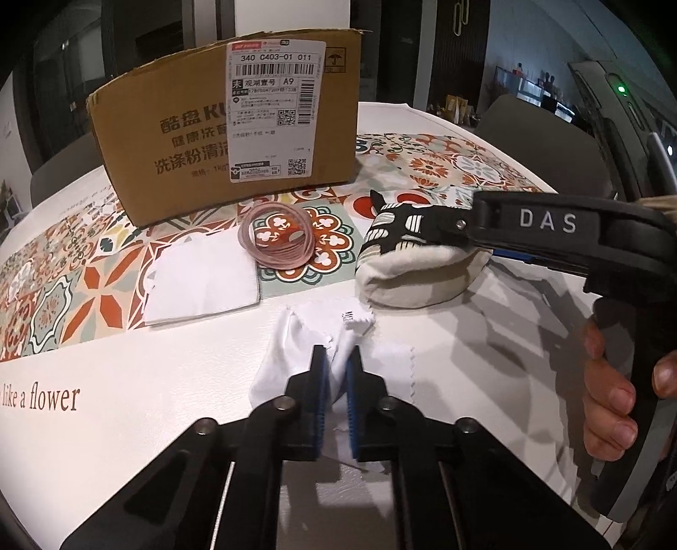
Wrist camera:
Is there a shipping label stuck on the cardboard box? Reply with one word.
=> Yes
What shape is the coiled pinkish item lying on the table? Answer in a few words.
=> A round ring
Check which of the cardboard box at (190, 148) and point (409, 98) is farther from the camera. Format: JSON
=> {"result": "point (409, 98)"}
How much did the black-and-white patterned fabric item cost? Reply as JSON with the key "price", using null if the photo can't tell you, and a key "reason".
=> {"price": null, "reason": "The photo does not show what it cost."}
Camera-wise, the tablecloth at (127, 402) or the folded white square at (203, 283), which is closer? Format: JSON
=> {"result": "tablecloth"}
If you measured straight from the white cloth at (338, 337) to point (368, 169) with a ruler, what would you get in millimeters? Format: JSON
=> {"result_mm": 212}
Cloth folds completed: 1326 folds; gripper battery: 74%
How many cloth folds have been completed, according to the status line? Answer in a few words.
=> 1326 folds
